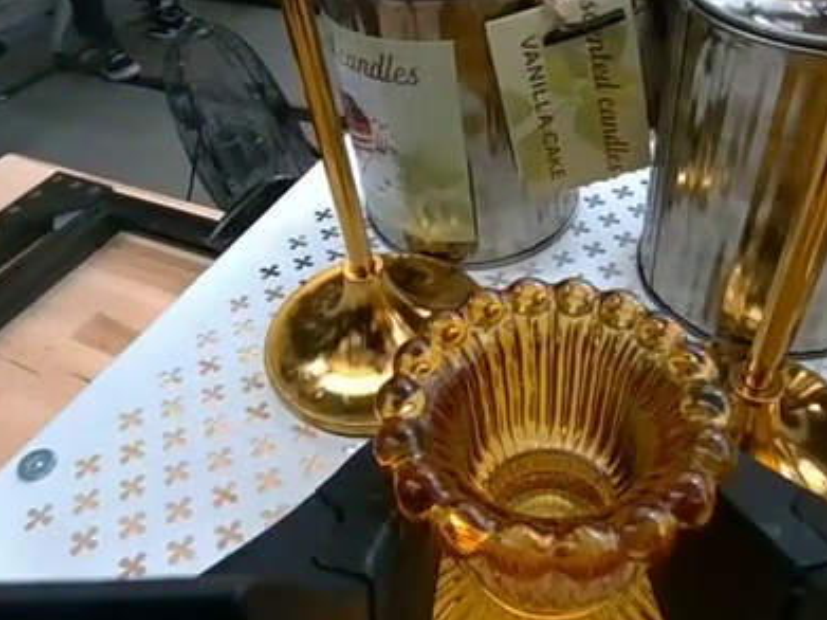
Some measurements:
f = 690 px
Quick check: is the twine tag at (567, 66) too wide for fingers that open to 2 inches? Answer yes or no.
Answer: No.
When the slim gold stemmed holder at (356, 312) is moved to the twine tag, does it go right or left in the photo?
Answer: right
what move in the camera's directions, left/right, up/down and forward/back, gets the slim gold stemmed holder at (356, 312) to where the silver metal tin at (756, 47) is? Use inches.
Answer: right by 3.5, then up by 2.1, then back by 1.8
